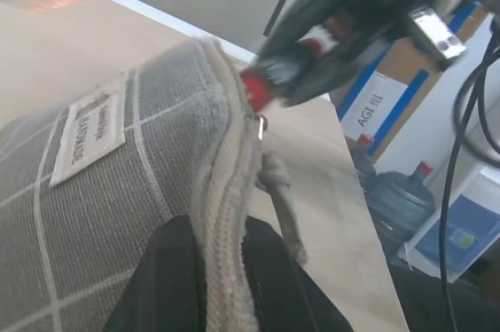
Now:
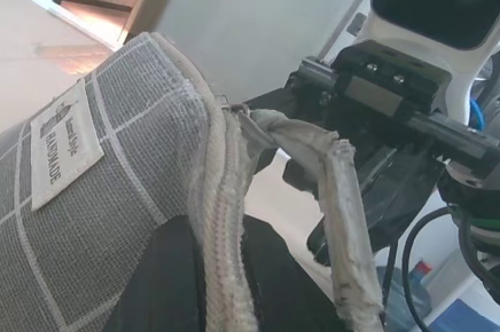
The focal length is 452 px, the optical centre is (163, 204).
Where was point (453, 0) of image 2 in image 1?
out of view
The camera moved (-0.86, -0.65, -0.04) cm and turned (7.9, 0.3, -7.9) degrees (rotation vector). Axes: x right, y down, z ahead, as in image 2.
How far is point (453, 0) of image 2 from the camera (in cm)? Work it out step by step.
Same point in image 1: out of view, so can't triangulate
Depth by eye ≈ 14.5 cm
